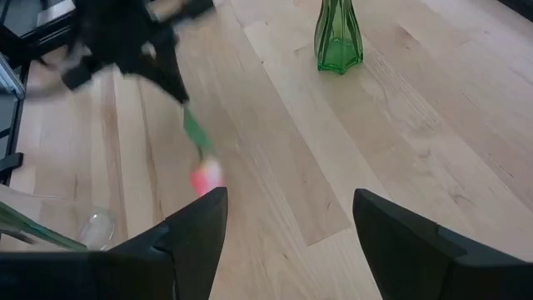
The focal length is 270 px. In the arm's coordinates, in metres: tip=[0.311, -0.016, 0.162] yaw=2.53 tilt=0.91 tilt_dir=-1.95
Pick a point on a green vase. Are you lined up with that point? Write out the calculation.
Green vase: at (337, 34)
Going straight down, the gripper lands at: (332, 260)
Offset right in the image ≈ 0.039 m
Offset up in the image ≈ 0.249 m
Image right, in the arm's axes = (cos(yaw), sin(yaw)) = (cos(2.53), sin(2.53)) = (-0.819, 0.574)
Image up, in the arm's axes = (-sin(yaw), cos(yaw)) = (-0.574, -0.819)
Move = offset right × image right + offset up × image up = 0.039 × (-0.819, 0.574) + 0.249 × (-0.574, -0.819) = (-0.175, -0.182) m
Goal = tip + move = (0.311, -0.016) + (-0.175, -0.182) = (0.136, -0.198) m
Length of the move = √((-0.175)² + (-0.182)²) = 0.252 m
Lined up (within 0.02 m)? 0.252 ≥ 0.02, so no
